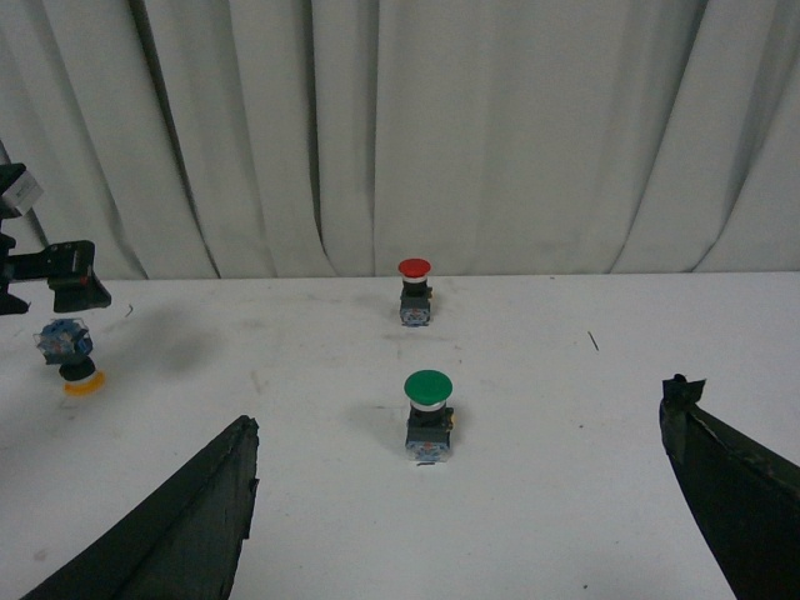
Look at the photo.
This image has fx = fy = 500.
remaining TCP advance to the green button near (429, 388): 23.0 cm
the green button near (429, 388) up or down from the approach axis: down
